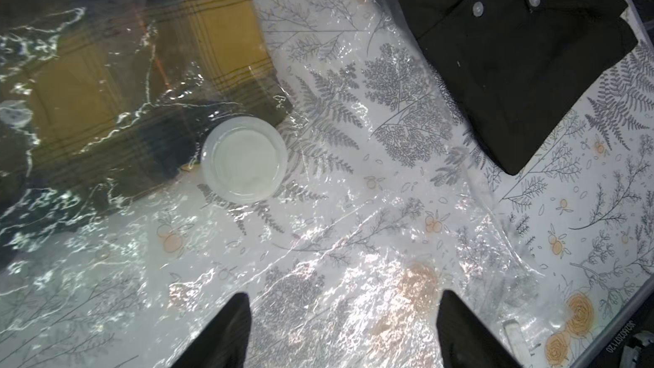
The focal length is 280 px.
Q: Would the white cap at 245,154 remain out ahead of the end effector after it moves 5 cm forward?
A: Yes.
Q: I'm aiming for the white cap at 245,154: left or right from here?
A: left
